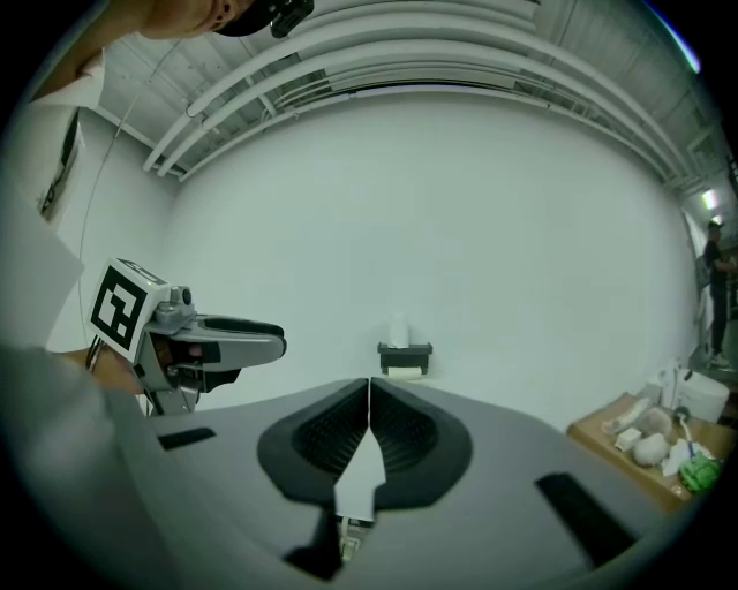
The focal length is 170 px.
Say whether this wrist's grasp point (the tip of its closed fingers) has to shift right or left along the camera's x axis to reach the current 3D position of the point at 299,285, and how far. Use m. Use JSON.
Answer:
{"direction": "left", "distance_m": 0.269}

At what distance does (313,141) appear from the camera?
75.9 centimetres

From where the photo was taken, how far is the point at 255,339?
0.435 feet

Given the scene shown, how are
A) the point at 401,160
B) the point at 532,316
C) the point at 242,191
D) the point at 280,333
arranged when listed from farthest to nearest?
the point at 242,191
the point at 401,160
the point at 532,316
the point at 280,333

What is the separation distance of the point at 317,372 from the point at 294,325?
0.662 feet

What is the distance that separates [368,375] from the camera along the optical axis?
22.63 inches

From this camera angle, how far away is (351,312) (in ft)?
1.991

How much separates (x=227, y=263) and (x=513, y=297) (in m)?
1.292

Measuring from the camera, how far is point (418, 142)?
643 mm

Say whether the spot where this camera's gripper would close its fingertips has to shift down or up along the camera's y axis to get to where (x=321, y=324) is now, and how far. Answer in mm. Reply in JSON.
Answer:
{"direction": "down", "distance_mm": 63}

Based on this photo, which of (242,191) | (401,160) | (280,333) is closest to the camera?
(280,333)

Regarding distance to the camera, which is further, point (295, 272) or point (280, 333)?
point (295, 272)

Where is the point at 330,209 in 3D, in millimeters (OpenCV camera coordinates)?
(-164, -347, 668)

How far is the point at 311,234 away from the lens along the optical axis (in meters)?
0.666

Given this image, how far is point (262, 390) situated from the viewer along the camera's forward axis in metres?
0.638

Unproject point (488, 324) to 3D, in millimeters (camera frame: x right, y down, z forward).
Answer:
(401, 107, 521)

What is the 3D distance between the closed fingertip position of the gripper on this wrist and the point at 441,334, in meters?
0.510

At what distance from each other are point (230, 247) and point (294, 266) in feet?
1.592

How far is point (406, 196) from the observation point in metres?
0.622

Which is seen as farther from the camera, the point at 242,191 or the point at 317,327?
the point at 242,191

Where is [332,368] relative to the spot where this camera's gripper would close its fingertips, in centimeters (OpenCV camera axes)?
(-12.9, 22.1, 49.2)

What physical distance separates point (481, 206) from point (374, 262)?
473mm

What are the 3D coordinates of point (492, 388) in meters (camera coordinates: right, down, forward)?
(0.430, 0.336, 0.490)

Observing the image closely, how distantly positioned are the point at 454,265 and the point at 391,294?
24.3 cm

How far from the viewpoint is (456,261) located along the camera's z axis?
564 mm

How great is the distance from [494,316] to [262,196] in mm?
1175

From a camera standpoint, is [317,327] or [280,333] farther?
[317,327]
